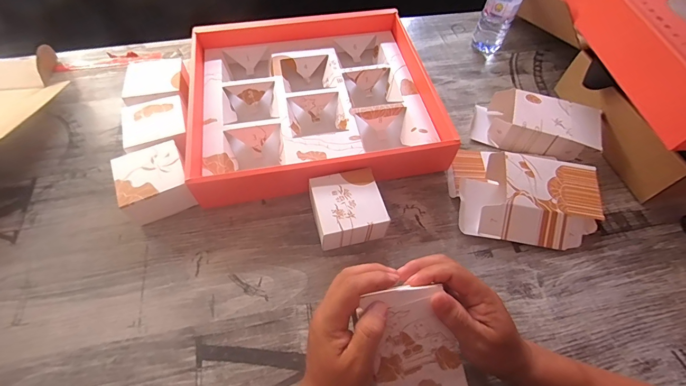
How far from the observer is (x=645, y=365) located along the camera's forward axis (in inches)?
15.68

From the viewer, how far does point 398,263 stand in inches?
17.80

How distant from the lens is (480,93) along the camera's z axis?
62.8cm

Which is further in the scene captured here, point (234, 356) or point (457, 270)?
point (234, 356)

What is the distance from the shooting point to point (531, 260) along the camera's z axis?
45.9 cm

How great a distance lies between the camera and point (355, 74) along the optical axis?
592 mm

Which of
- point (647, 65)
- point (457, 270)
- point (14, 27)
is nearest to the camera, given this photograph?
point (457, 270)

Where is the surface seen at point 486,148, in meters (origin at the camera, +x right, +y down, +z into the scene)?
(0.234, -0.073, 0.557)

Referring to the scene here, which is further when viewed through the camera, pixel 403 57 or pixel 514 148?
pixel 403 57

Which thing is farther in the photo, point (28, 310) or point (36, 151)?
point (36, 151)

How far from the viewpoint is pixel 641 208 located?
1.667ft

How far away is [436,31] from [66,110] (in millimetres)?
711

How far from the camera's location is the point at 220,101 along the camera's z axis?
550mm

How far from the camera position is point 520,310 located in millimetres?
426

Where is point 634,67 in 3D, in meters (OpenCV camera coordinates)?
(0.384, -0.164, 0.449)

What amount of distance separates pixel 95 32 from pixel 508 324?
218.7cm

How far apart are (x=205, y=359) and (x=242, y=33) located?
1.762 ft

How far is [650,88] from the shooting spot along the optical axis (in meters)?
0.435

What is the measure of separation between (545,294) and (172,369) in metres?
0.458

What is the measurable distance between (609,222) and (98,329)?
2.263 feet

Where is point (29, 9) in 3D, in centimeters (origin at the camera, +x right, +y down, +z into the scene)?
(-142.9, -83.5, 155.4)

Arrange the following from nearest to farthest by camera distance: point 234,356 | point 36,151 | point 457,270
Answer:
point 457,270
point 234,356
point 36,151

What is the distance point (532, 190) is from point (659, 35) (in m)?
0.242
